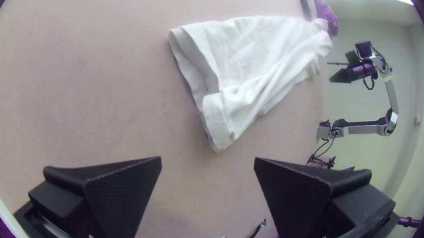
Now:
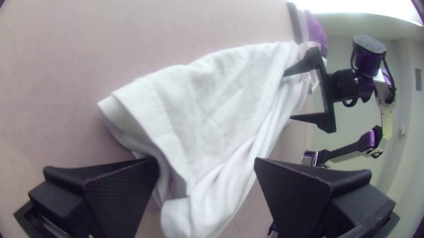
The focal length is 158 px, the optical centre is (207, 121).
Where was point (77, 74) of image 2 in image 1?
[155, 20]
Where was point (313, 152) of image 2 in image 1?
[329, 123]
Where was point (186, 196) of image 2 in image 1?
[219, 91]
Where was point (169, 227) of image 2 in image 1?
[208, 107]
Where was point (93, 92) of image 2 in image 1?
[164, 29]
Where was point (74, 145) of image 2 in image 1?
[150, 56]
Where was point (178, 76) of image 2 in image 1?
[213, 25]
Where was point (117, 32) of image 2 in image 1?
[175, 1]
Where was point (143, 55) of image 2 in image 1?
[191, 14]
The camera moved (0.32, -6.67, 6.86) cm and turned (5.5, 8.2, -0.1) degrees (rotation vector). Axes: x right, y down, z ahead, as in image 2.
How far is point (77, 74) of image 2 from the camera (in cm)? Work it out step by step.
In image 1: (155, 20)
Lens distortion: too large to triangulate
Depth by eye ≈ 6.8 cm
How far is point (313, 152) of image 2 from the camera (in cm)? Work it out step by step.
In image 1: (329, 123)
Lens distortion: too large to triangulate
Depth by eye ≈ 56.9 cm
